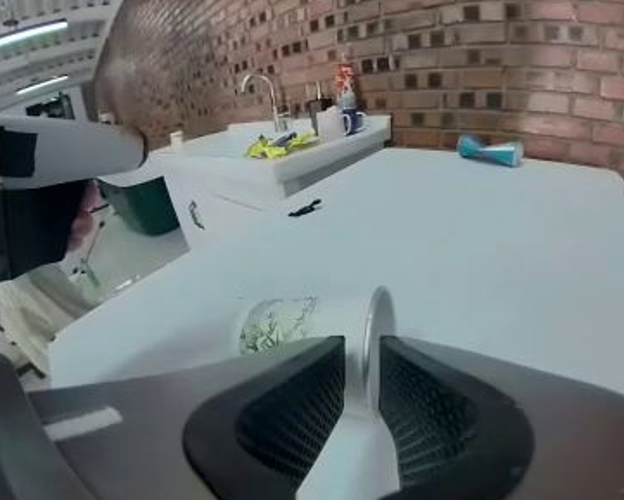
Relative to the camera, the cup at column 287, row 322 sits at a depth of 147 mm.
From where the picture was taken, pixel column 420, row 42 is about 554 mm away.
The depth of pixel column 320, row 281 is 254 mm.
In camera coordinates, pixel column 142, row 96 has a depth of 2359 mm.
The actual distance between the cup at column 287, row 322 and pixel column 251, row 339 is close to 26 mm.
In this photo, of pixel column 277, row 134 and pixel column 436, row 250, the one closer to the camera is pixel column 436, row 250.
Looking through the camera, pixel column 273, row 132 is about 1074 mm away.
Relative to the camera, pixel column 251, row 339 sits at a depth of 154 mm.
